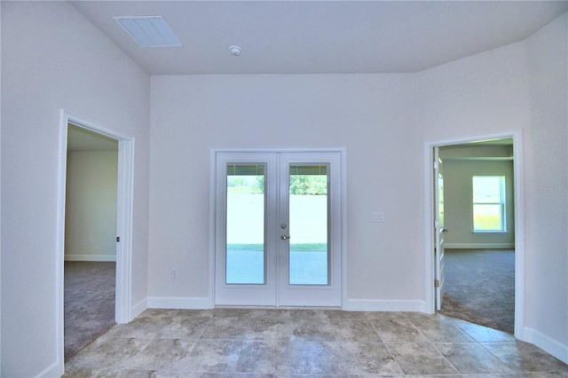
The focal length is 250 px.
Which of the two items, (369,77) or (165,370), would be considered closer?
(165,370)

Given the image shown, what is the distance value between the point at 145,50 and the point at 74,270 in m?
4.85

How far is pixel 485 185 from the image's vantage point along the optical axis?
23.7 ft

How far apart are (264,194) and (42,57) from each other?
2.40 meters

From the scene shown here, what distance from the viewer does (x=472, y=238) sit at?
7.15 m

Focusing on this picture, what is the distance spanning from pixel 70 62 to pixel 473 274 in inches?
262

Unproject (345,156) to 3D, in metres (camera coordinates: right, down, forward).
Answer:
(0.81, -0.43, 3.28)

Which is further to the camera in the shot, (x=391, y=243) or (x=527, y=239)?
(x=391, y=243)

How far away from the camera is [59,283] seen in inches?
80.0

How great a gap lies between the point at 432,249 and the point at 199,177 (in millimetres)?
3168

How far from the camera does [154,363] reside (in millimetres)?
2199

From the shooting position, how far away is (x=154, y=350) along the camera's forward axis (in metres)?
2.39

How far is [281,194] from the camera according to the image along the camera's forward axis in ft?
10.9

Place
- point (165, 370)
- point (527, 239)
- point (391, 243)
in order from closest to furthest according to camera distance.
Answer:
1. point (165, 370)
2. point (527, 239)
3. point (391, 243)

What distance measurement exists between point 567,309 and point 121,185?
15.4ft

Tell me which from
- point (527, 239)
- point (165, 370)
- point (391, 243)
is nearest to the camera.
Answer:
point (165, 370)

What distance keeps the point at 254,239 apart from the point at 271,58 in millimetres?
2263

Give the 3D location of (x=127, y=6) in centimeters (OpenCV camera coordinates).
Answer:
(-136, -158, 215)

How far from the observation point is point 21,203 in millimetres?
1751

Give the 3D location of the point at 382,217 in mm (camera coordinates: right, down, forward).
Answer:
(1285, 378, 3256)

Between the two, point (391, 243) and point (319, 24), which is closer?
point (319, 24)

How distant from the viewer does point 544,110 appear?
2432mm

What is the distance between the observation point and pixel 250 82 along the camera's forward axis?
10.9 feet
